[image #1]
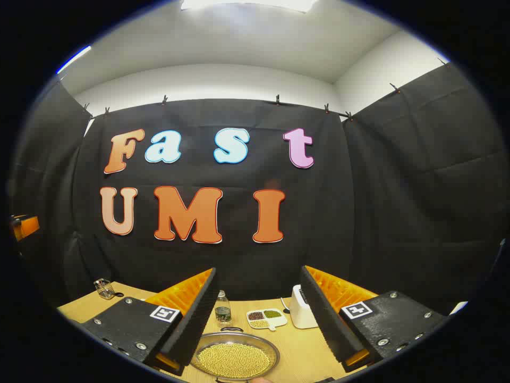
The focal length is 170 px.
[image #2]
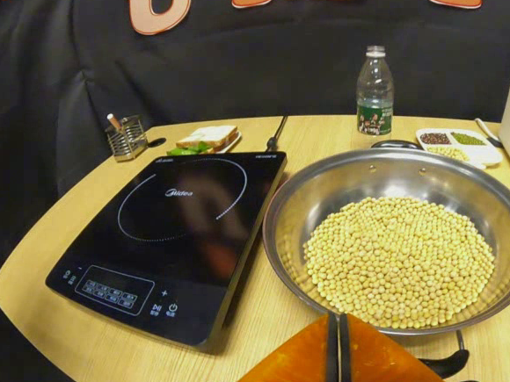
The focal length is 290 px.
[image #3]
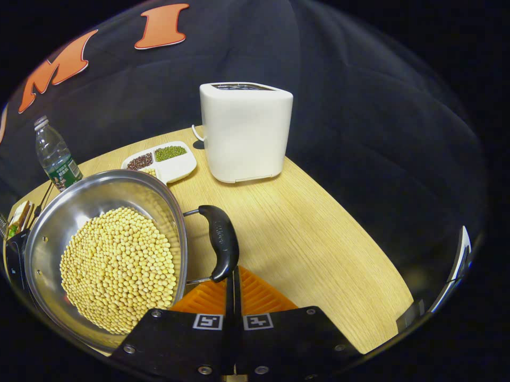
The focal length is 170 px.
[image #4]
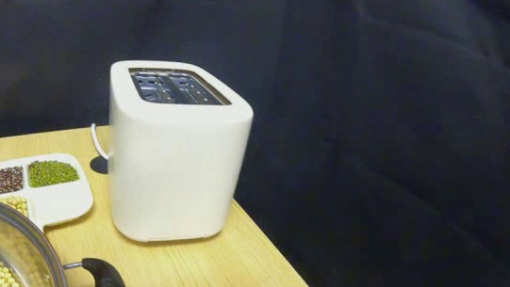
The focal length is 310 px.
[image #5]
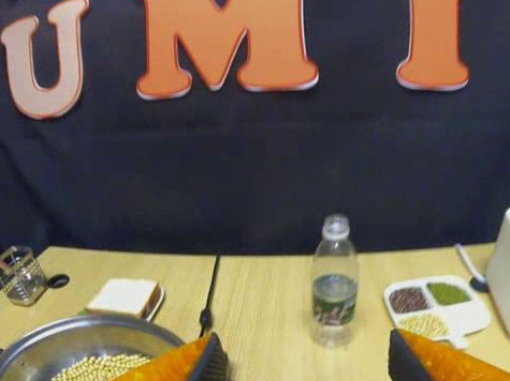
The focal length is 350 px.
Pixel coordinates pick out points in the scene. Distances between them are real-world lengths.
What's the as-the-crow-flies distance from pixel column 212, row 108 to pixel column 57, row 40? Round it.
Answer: 41cm.
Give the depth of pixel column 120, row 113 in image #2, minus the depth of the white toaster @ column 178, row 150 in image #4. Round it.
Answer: 68cm.
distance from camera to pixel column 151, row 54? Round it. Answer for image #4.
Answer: 56cm.
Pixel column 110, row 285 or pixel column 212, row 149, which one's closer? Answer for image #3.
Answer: Pixel column 110, row 285.
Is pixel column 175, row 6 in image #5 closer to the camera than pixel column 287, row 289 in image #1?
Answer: Yes.
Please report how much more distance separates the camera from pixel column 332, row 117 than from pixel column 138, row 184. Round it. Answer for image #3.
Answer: 32cm.
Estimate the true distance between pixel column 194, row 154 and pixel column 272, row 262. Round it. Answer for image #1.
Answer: 73cm.
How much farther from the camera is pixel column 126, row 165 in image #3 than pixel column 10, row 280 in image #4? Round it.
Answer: 12cm.
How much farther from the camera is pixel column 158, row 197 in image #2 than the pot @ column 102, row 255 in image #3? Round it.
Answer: 21cm.
